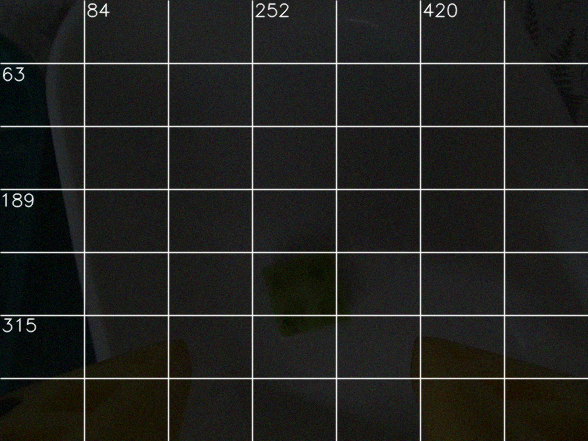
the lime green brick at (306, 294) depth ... 14 cm
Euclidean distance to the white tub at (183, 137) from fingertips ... 14 cm
